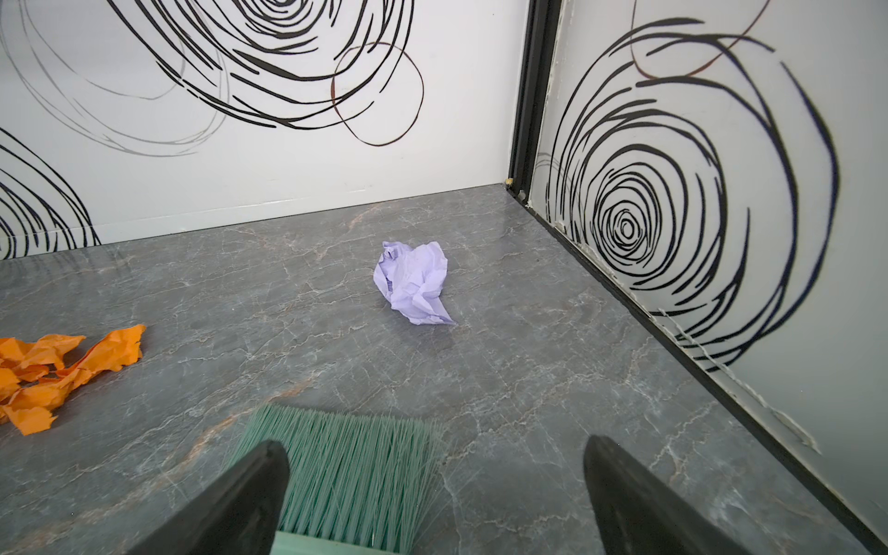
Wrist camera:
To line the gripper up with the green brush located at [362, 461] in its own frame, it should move 42 mm to the left and 92 mm down.
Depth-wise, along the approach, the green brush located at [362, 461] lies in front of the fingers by 61 mm.
